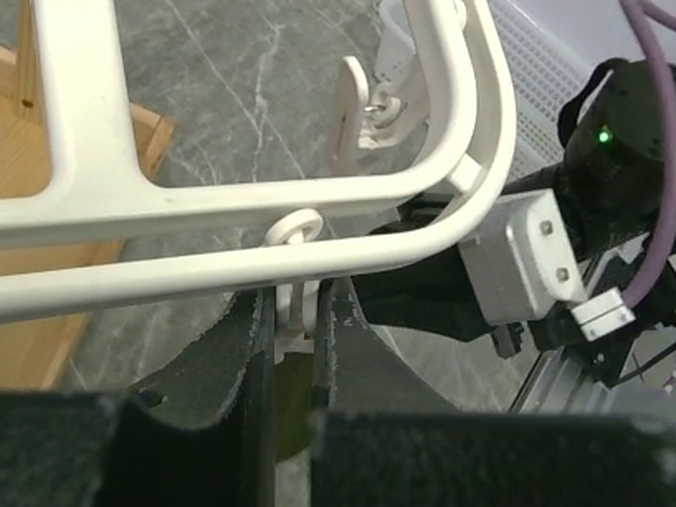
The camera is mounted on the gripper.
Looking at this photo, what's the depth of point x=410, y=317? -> about 13.0 in
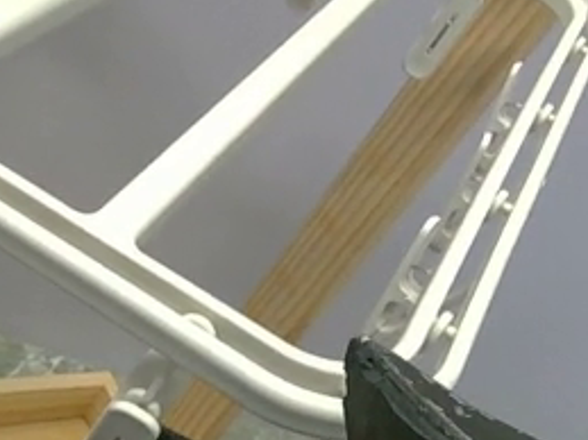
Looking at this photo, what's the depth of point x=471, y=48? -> about 20.9 in
